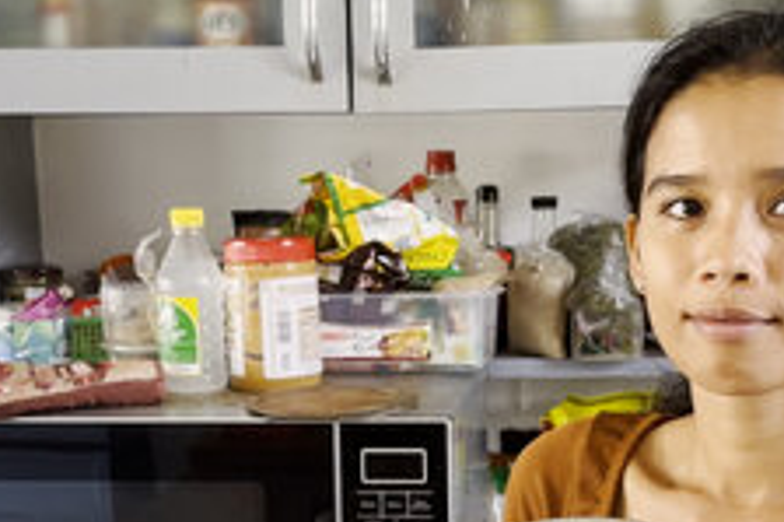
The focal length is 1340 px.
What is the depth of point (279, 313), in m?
1.576
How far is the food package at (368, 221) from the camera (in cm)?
168.8
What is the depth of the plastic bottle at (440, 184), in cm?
182.4
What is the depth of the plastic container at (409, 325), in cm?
169.3
